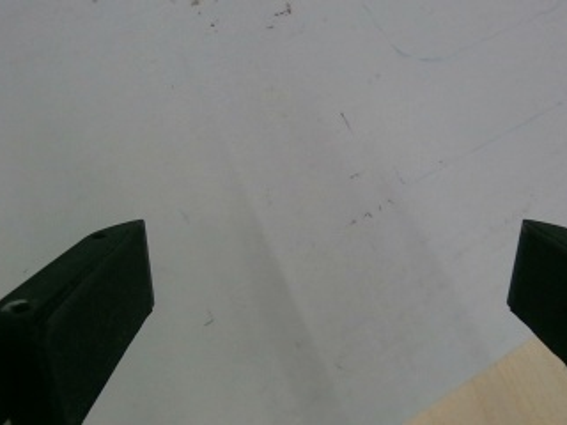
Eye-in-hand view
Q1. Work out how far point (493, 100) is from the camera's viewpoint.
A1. approximately 279 millimeters

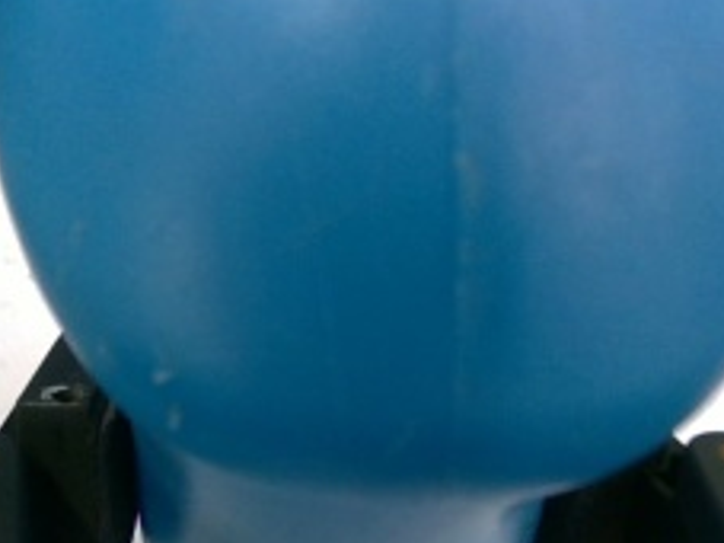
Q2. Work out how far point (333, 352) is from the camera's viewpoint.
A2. approximately 47 millimeters

